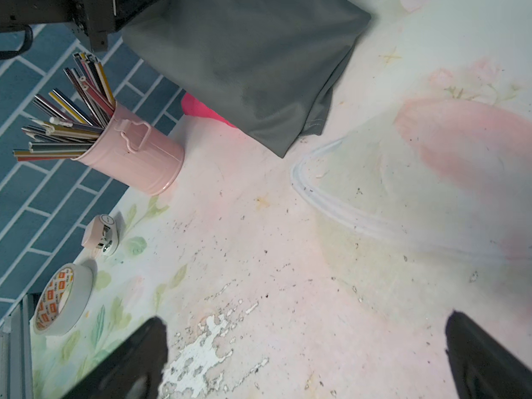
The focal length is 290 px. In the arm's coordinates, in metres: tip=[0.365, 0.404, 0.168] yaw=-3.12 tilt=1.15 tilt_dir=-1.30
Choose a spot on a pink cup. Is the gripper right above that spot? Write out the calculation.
Pink cup: at (141, 158)
Where the gripper would land: (404, 357)
Offset right in the picture ≈ -0.299 m
Offset up in the picture ≈ 0.230 m
Picture right, in the arm's axes = (cos(yaw), sin(yaw)) = (cos(-3.12), sin(-3.12)) = (-1.000, -0.022)
Picture up, in the arm's axes = (-sin(yaw), cos(yaw)) = (0.022, -1.000)
Move = offset right × picture right + offset up × picture up = -0.299 × (-1.000, -0.022) + 0.230 × (0.022, -1.000) = (0.304, -0.223) m
Target = tip + move = (0.365, 0.404) + (0.304, -0.223) = (0.669, 0.181) m
Length of the move = √(0.304² + (-0.223)²) = 0.377 m
Lined up (within 0.02 m)? 0.377 ≥ 0.02, so no
